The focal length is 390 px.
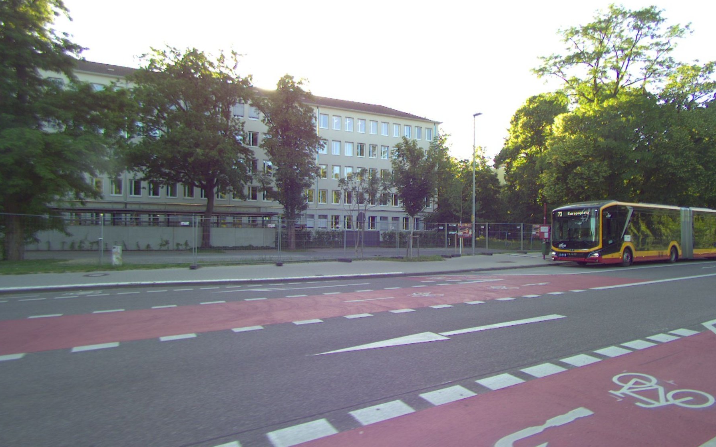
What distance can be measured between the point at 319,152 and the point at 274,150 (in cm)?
1686

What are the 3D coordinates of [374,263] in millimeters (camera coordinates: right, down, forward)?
(748, 1717, 17675)

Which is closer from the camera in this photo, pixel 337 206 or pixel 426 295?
pixel 426 295

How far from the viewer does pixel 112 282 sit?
39.6ft

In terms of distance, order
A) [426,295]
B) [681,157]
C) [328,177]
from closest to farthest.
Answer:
[426,295] → [681,157] → [328,177]

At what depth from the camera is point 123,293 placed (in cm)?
994

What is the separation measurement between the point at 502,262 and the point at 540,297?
35.0 ft

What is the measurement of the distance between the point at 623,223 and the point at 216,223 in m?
36.6

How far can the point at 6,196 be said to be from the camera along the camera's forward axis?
64.6 ft

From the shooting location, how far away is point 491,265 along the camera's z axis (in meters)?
18.4

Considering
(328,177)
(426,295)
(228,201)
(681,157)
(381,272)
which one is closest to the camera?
(426,295)

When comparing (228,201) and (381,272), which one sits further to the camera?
(228,201)

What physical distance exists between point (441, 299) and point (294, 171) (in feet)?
92.8

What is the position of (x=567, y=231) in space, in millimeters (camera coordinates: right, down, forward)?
(11549, 443, 21571)

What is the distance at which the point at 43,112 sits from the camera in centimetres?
2431

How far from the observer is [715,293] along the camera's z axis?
370 inches

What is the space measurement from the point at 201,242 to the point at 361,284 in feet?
94.4

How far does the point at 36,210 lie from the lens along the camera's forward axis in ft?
69.5

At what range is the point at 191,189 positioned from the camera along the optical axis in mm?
45996

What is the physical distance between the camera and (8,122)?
1957 centimetres

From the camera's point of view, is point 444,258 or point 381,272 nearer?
point 381,272

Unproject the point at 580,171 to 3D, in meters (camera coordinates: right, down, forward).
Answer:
(18.92, -4.27, 33.24)

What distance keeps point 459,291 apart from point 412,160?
1246 centimetres
